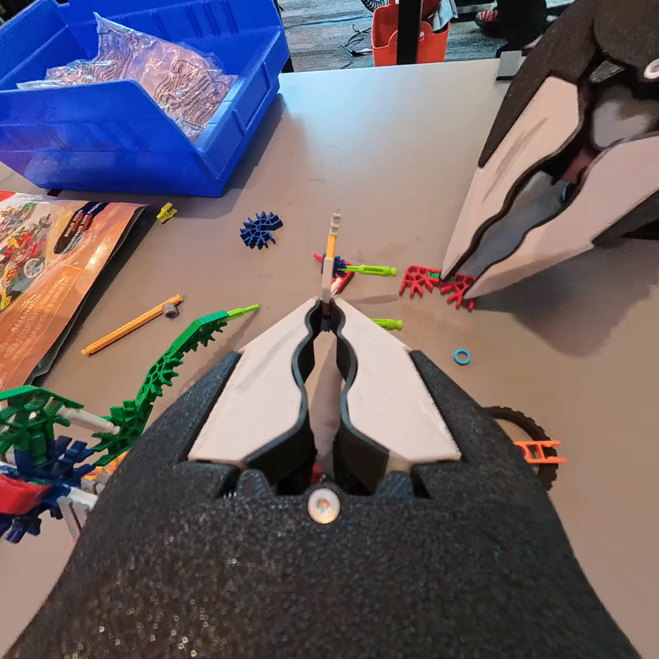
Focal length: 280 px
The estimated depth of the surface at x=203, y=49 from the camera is 32.4 cm.
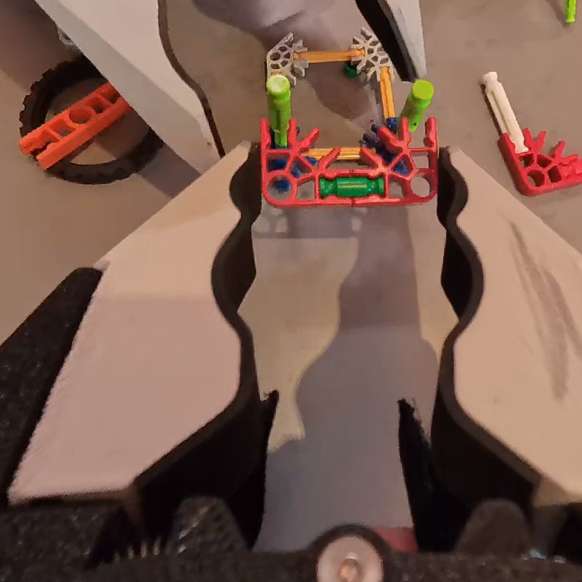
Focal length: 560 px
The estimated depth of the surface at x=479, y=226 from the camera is 10.1 cm.
